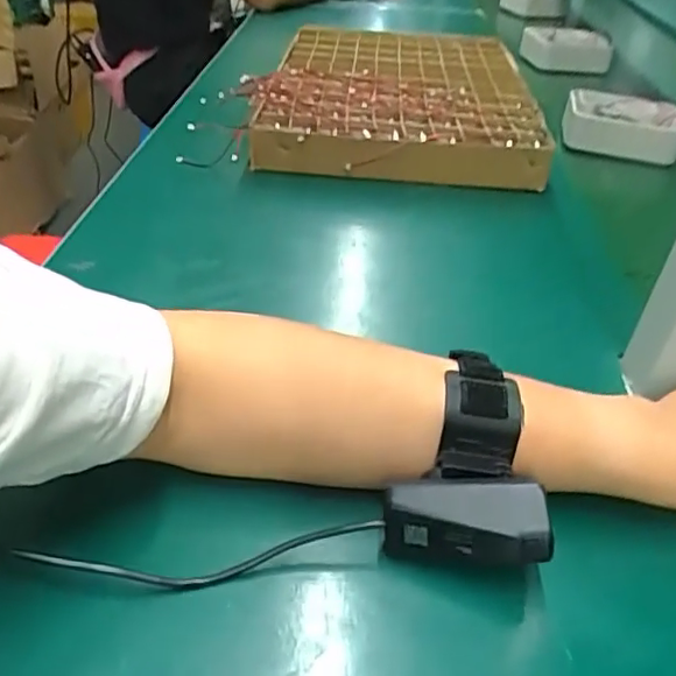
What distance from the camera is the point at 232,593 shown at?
0.919 ft

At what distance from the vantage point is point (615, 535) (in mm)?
306

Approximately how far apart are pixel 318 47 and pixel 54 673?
0.814 meters

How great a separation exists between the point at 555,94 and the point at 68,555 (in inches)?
39.71

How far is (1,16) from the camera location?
77.27 inches

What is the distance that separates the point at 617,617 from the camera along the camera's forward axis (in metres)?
0.278

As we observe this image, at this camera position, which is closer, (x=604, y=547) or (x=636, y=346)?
(x=604, y=547)

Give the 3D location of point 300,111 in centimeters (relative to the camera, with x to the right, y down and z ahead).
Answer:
(-3.8, -22.9, 65.5)

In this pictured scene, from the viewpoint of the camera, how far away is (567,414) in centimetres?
30.6

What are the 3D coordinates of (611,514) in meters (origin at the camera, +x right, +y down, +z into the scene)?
(0.132, 0.085, 0.313)

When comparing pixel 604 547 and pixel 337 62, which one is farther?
pixel 337 62

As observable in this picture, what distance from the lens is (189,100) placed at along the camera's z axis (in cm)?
78.1

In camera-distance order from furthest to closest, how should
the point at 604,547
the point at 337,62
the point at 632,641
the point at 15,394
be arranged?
the point at 337,62 → the point at 604,547 → the point at 632,641 → the point at 15,394

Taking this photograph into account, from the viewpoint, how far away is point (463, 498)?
0.280 metres

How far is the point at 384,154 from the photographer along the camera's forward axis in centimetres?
59.2

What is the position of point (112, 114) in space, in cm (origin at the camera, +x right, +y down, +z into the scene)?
(-55.5, -54.9, 159.5)

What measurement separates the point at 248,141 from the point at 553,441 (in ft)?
1.463

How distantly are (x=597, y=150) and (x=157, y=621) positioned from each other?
69.0 cm

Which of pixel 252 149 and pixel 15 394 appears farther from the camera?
pixel 252 149

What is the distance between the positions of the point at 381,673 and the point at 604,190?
1.830ft

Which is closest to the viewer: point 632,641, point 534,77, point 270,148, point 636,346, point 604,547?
point 632,641

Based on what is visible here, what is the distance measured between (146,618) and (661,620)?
21.9cm

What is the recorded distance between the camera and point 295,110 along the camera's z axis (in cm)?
65.5
